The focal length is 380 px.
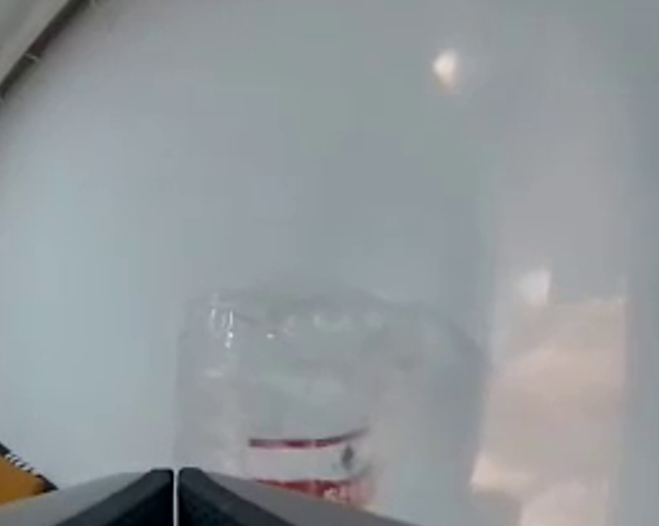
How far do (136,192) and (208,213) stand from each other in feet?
0.917

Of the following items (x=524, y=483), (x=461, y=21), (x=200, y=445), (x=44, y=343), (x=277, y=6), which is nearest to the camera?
(x=200, y=445)

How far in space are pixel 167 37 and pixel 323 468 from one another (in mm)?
1147

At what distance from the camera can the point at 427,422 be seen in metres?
0.591

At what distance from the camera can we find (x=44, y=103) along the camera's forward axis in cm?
129.9

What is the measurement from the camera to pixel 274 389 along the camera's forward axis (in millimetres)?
399

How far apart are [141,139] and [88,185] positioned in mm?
283

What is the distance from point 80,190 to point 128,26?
591 millimetres

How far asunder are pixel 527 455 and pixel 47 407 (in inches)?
54.13

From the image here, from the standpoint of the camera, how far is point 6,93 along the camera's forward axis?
1579 mm

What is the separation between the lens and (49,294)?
109.6cm

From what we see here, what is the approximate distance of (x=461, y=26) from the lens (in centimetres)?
63.8

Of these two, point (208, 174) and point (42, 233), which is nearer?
point (208, 174)

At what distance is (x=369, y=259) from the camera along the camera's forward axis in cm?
67.1

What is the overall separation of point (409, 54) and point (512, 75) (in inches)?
6.97

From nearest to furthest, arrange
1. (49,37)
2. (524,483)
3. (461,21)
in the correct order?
(524,483) < (461,21) < (49,37)

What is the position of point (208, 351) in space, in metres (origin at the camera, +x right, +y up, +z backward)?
(-0.140, -0.106, -0.436)

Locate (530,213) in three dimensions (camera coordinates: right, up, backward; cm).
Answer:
(29.0, 7.1, -57.2)

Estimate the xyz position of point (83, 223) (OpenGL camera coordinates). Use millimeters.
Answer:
(-764, 140, -1047)

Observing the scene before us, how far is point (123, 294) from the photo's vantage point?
3.039ft

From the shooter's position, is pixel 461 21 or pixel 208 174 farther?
pixel 208 174

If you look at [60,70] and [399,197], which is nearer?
[399,197]

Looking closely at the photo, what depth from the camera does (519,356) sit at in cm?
55.6
